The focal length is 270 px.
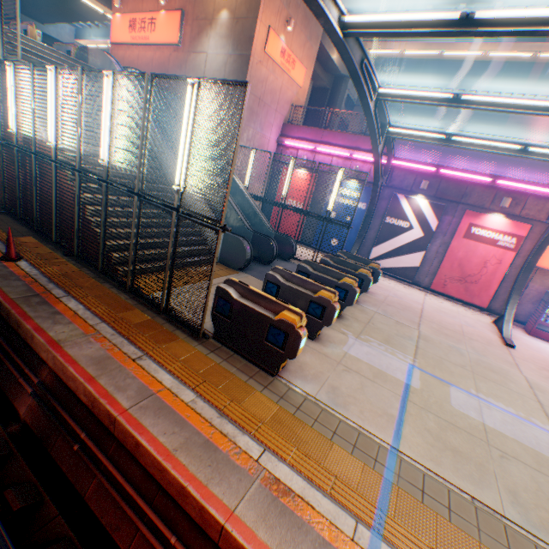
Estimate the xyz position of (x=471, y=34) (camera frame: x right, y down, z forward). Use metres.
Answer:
(3.45, -4.20, 4.80)

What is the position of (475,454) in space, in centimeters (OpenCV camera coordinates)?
(353, 315, 481)

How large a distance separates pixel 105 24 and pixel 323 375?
4519cm

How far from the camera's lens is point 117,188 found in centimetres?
665

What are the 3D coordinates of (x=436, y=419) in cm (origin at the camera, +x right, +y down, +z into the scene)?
(319, 285, 542)

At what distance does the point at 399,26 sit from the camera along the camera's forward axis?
17.4 feet

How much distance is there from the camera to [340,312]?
29.5 ft

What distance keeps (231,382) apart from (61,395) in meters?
2.82

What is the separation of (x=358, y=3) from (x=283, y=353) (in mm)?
20090

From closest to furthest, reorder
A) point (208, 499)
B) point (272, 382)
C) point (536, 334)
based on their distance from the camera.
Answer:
1. point (208, 499)
2. point (272, 382)
3. point (536, 334)

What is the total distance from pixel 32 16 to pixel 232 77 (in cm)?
3530

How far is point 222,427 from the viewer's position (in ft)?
13.4

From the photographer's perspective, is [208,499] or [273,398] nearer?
[208,499]

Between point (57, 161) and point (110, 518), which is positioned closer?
point (110, 518)

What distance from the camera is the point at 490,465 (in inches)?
183

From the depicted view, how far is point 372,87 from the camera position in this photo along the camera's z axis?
8.51m

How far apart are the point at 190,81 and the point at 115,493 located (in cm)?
644

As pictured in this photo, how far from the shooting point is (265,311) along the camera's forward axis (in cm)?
539

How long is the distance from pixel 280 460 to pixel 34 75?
1136cm

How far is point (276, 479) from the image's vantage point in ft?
11.8

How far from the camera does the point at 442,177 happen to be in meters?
13.9

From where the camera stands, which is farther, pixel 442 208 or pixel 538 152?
pixel 442 208

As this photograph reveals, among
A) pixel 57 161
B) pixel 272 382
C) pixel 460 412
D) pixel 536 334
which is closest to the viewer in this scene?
pixel 272 382
